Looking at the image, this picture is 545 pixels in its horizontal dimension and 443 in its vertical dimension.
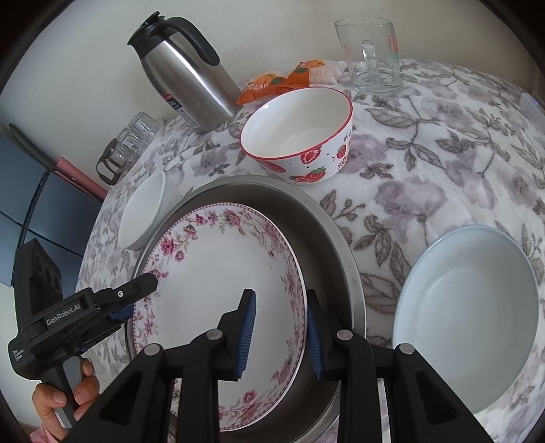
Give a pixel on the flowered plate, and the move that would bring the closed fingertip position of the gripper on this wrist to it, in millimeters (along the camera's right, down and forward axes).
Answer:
[221,273], offset (-48, -8, 46)

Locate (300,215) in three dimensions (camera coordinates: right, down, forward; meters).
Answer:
(0.015, -0.015, 0.132)

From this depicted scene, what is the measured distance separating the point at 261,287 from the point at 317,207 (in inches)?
2.82

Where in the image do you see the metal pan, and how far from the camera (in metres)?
(327, 245), 0.115 metres

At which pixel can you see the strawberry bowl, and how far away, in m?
[300, 136], 0.239 m

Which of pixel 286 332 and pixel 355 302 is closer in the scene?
pixel 355 302

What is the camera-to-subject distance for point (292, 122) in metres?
0.23

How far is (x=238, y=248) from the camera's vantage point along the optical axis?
170mm

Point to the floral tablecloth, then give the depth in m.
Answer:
(443, 170), 0.148 m

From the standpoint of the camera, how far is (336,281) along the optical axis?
108 mm

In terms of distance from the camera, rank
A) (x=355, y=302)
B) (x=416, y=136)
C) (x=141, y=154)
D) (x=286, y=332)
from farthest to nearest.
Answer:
(x=141, y=154) > (x=416, y=136) > (x=286, y=332) > (x=355, y=302)

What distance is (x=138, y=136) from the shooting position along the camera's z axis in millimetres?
463

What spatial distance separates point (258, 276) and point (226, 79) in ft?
1.19

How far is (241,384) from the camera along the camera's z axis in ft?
0.42

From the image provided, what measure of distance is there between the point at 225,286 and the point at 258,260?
4.0 centimetres

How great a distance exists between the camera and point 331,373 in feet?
0.21

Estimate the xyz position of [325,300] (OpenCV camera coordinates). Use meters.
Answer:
(0.028, 0.034, 0.113)

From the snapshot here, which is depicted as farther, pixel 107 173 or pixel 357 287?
pixel 107 173

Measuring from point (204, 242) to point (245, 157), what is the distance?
0.14 m

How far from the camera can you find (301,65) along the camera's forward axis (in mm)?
256

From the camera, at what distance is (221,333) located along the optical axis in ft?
0.26
